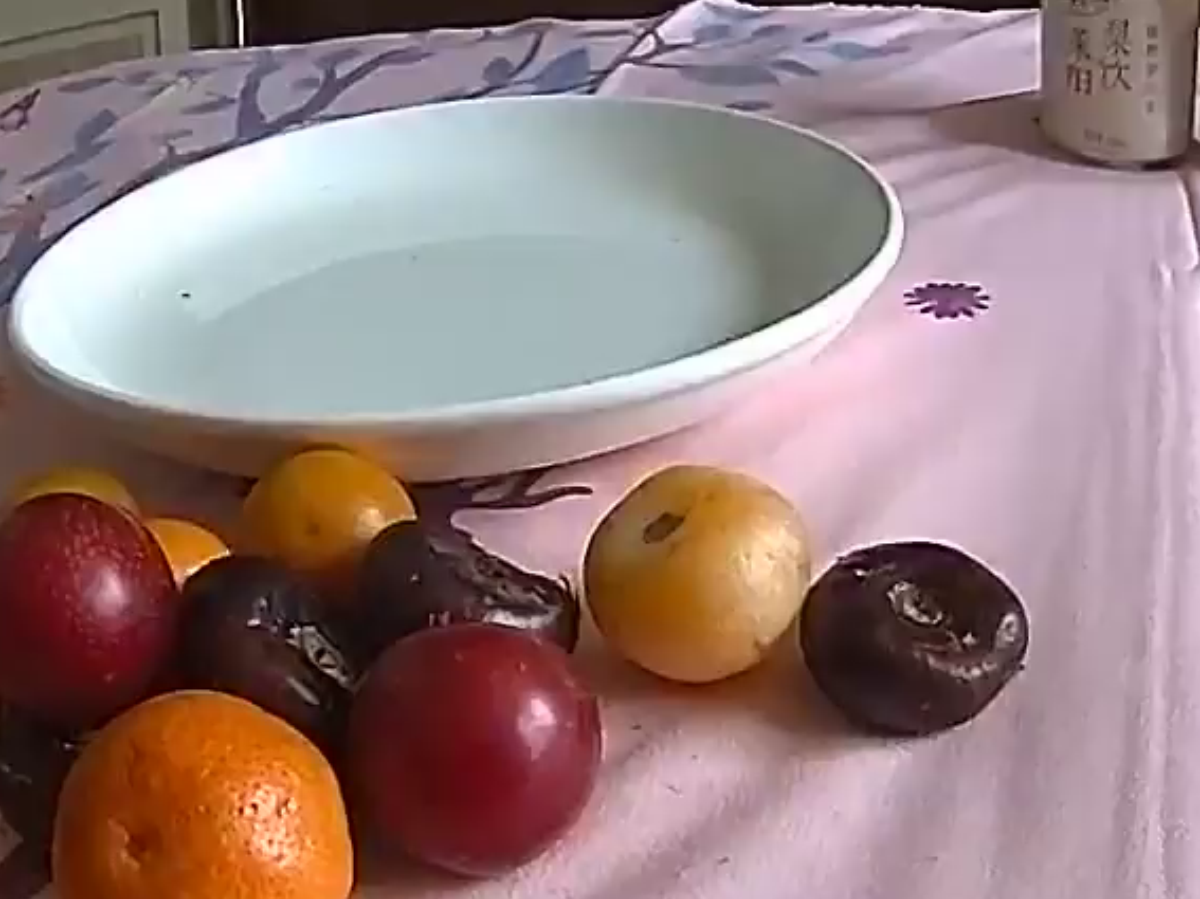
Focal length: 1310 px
### With image x growing to the right, if the target is the red plum located at (477, 743) and the gripper is at the drink can located at (1118, 43), is the error (target x minus gripper x) positive or negative?
Negative

### If a gradient fades the image to black at its top edge, which of the red plum located at (477, 743) or the drink can located at (1118, 43) would be dimmed more?
The drink can

### If I'm looking into the lens and want the red plum located at (477, 743) moved next to the drink can located at (1118, 43), do I move it to my left or right?
Left

